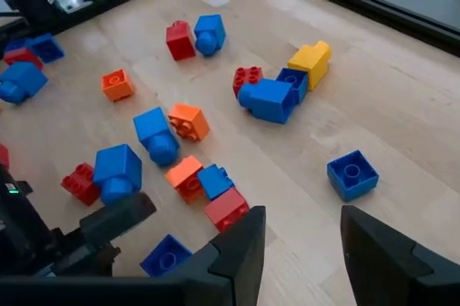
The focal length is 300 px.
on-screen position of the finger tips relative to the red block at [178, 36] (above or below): Below.
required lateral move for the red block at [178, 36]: Left.
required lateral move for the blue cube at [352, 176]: Right.
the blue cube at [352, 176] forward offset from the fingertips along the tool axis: 13 centimeters.
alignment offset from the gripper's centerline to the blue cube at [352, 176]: 5 centimeters to the right, 4 centimeters down.
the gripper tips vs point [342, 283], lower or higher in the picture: Higher.
